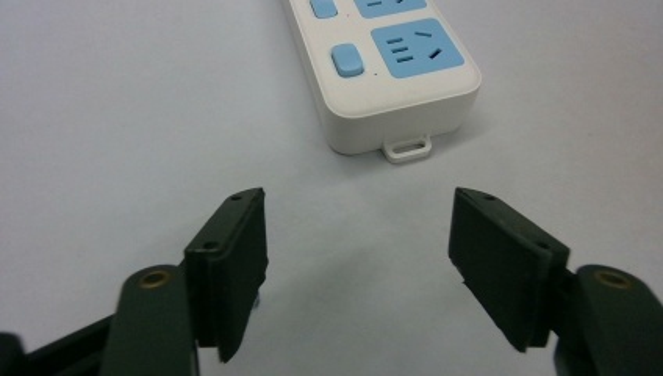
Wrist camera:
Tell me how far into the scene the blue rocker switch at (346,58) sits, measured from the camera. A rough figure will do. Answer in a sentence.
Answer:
From the lens, the blue rocker switch at (346,58) is about 6 in away.
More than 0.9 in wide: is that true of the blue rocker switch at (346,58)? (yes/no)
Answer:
No
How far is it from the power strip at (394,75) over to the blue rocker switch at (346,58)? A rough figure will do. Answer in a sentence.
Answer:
The power strip at (394,75) and the blue rocker switch at (346,58) sit about 1 in from each other.
